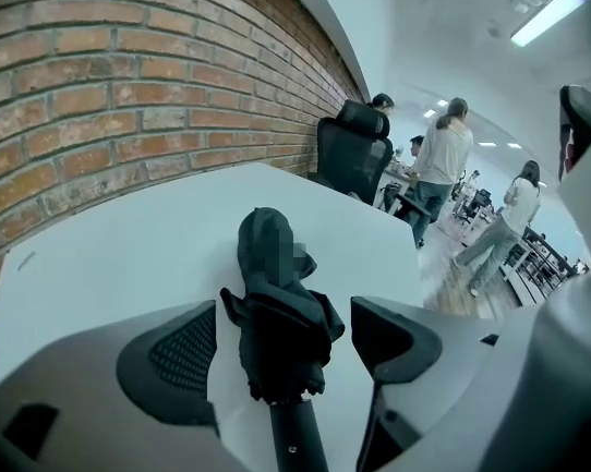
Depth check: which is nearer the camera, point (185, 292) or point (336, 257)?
Point (185, 292).
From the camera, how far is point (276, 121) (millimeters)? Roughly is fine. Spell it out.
Five hundred seventy-four millimetres.
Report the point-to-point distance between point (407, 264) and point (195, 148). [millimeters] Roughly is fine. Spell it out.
Five hundred sixty-nine millimetres.
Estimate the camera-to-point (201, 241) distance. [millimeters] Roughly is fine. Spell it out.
Two hundred twenty-nine millimetres.
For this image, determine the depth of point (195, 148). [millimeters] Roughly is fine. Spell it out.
Three hundred fifty-eight millimetres.
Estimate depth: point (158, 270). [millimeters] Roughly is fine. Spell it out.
One hundred seventy-two millimetres.
